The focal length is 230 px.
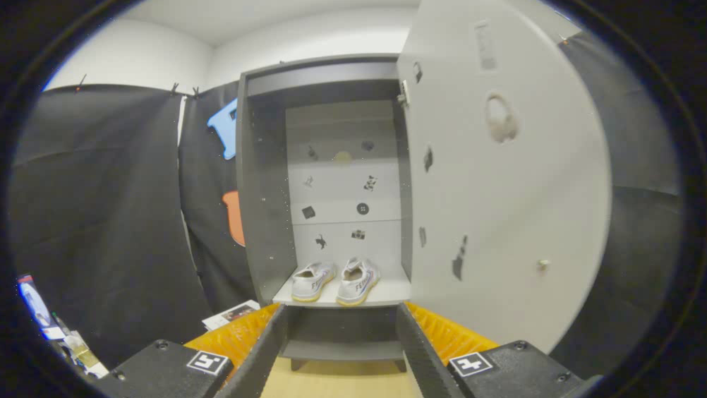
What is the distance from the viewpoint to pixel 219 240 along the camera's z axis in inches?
37.82

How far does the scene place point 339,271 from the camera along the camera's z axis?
0.68 meters

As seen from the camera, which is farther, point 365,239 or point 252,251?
point 365,239

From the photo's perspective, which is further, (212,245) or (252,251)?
(212,245)

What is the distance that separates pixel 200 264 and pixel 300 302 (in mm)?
866

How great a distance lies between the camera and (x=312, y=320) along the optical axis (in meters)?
0.66

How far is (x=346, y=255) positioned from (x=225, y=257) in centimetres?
67.3

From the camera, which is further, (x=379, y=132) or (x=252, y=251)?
(x=379, y=132)

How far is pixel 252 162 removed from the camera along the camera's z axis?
0.50 m

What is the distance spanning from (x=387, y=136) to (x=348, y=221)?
1.095 ft

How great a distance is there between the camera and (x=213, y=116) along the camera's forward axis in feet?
3.23

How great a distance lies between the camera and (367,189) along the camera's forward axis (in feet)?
2.31

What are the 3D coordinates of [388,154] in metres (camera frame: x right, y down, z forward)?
(0.111, -0.160, 0.701)

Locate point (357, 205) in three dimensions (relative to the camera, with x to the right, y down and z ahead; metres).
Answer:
(0.012, 0.023, 0.703)

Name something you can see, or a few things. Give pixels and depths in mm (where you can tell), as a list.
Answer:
- small knob (542, 264)
- tall grey shoe cabinet (262, 193): 536 mm

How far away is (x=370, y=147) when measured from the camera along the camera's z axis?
70.2 cm

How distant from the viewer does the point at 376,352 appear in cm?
48.2

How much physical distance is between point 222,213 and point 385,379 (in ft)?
3.45
